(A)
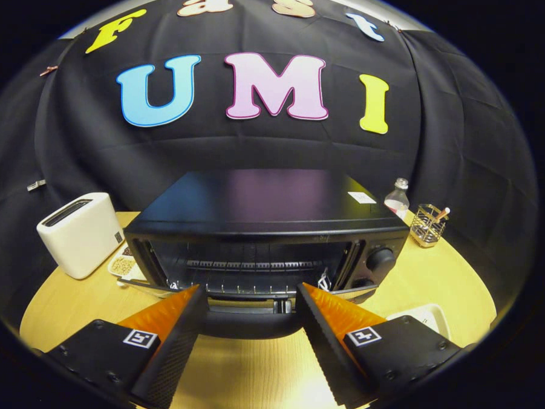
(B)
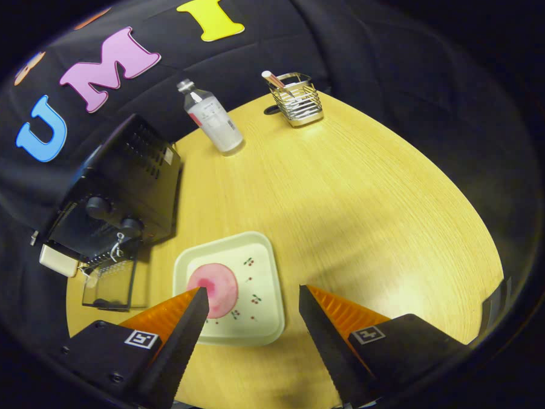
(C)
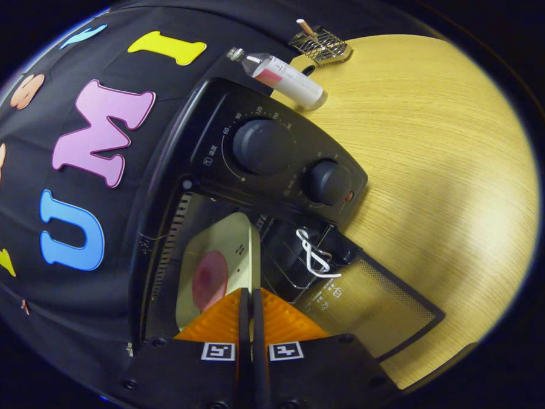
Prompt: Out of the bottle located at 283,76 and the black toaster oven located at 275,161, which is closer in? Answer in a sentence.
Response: When the bottle located at 283,76 and the black toaster oven located at 275,161 are compared by distance to the camera, the closer is the black toaster oven.

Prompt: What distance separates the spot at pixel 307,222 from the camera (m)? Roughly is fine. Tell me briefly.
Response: The spot at pixel 307,222 sits 0.16 metres from the camera.

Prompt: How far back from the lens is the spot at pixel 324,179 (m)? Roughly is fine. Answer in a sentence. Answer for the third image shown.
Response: Seen from the camera, the spot at pixel 324,179 lies at a depth of 0.13 metres.

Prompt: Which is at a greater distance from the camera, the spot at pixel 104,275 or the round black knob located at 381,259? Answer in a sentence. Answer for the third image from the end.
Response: Given the spot at pixel 104,275 and the round black knob located at 381,259, the farther one from the lens is the spot at pixel 104,275.

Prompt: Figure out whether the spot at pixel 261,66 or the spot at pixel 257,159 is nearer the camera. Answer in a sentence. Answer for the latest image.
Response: Comparing the spot at pixel 257,159 with the spot at pixel 261,66, the nearer to the camera is the spot at pixel 257,159.

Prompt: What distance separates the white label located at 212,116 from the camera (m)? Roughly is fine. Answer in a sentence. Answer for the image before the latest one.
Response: The white label located at 212,116 lies at roughly 0.31 metres from the camera.

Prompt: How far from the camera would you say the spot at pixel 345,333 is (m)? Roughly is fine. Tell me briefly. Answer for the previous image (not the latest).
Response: The spot at pixel 345,333 sits 0.07 metres from the camera.

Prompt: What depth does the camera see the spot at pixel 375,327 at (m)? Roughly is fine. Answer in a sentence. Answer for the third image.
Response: The depth at the spot at pixel 375,327 is 0.14 metres.

